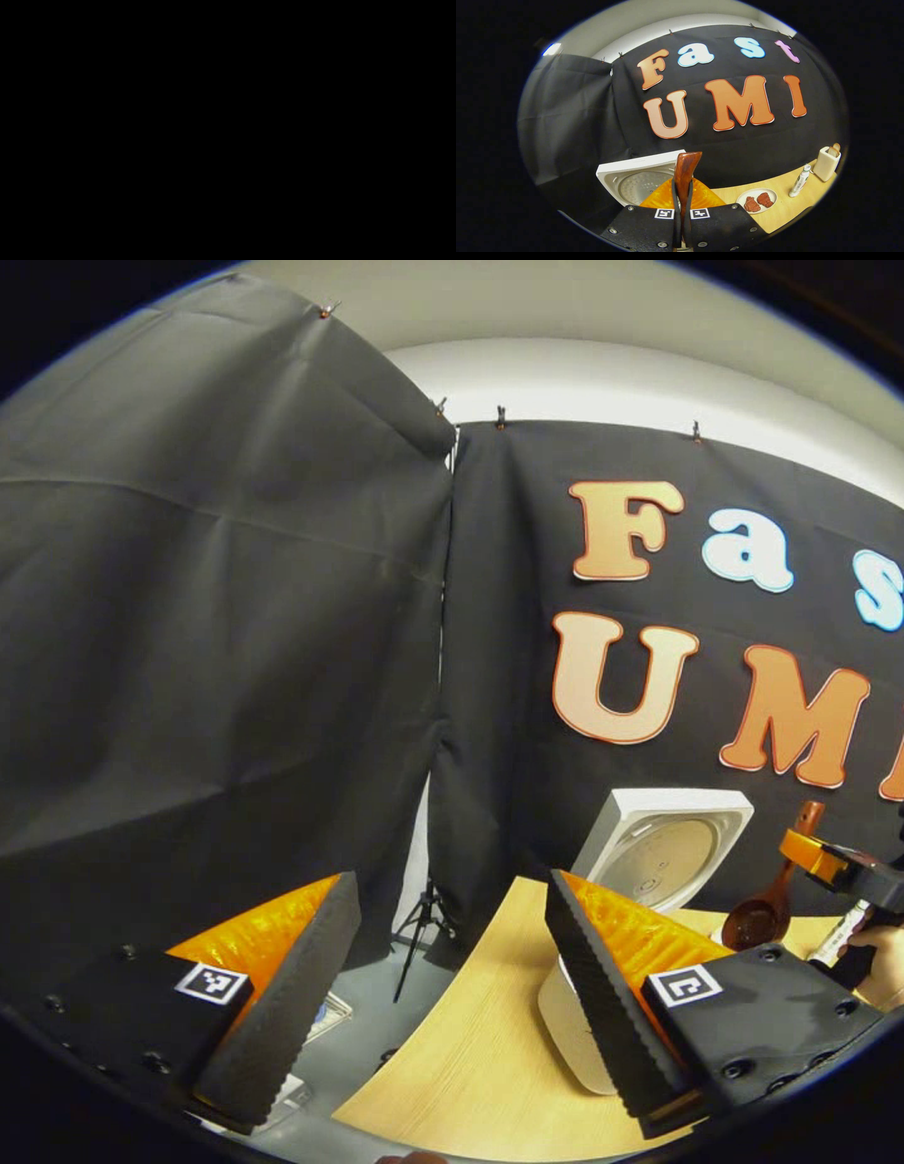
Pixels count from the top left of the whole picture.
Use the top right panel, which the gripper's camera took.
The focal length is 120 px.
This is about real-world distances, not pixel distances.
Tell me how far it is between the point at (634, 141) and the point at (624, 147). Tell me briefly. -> Around 0.163 m.
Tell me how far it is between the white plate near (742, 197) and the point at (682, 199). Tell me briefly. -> Around 0.514 m.
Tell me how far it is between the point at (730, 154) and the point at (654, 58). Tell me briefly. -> Around 0.913 m.
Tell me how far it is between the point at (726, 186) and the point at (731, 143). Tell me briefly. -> Around 0.340 m.
